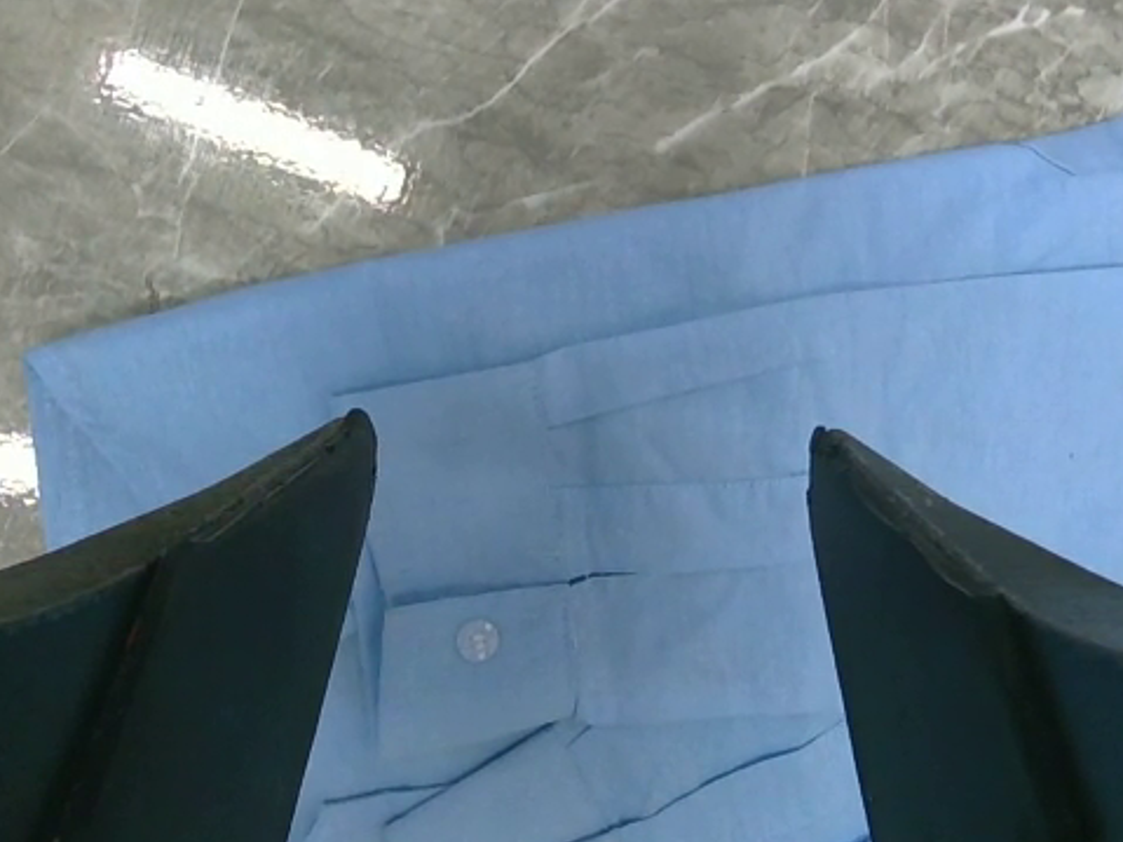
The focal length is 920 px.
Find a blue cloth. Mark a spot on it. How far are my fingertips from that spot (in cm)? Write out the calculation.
Where the fingertips would meet: pixel (588, 443), depth ~ 14.9 cm
Blue cloth: pixel (1093, 329), depth ~ 33.1 cm
Ahead = object depth - fingertip depth = 33.1 - 14.9 = 18.2 cm
Right of the fingertips ~ 17.6 cm
Down from the fingertips ~ -1.9 cm
Total distance = sqrt(ahead**2 + right**2 + down**2) = sqrt(18.2**2 + 17.6**2 + (-1.9)**2) = 25.4 cm
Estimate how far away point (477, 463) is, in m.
0.26
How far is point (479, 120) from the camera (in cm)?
26.1
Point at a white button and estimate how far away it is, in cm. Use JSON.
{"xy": [479, 639], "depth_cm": 26.9}
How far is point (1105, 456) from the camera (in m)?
0.33
